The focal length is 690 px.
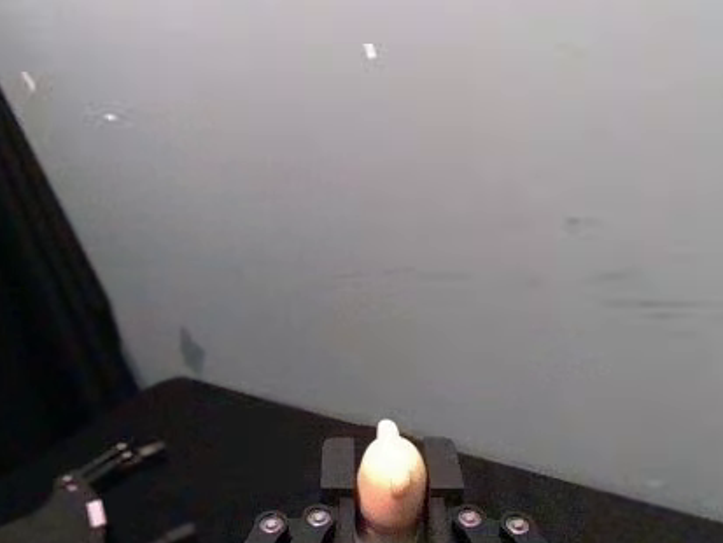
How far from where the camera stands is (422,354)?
608 mm

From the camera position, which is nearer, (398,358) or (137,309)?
(398,358)

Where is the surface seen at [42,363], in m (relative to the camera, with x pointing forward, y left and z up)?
(1.033, 0.478, -0.138)

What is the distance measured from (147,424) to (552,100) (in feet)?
2.18

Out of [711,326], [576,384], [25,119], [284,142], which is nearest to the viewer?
[711,326]

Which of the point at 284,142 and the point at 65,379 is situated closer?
the point at 284,142

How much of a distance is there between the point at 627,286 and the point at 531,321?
0.09 metres

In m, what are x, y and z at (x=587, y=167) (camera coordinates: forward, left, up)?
(0.420, -0.138, 0.064)

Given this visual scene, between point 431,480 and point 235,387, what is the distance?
0.77 meters

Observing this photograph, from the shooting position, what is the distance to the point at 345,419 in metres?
0.74

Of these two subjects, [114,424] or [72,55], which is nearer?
[72,55]

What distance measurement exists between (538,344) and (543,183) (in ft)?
0.43

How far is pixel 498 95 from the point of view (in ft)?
1.44

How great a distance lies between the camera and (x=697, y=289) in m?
0.41

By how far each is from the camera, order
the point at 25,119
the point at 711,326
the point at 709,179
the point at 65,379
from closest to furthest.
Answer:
the point at 709,179 → the point at 711,326 → the point at 25,119 → the point at 65,379

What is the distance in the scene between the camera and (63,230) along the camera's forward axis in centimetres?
100.9

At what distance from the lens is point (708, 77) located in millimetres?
351

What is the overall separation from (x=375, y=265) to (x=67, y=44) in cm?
47.7

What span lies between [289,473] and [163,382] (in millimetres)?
372

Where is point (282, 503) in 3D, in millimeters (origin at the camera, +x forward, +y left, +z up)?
(632, 71, -210)

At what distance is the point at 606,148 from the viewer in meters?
0.41

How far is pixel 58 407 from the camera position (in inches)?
41.37

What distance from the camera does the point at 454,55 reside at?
446 mm
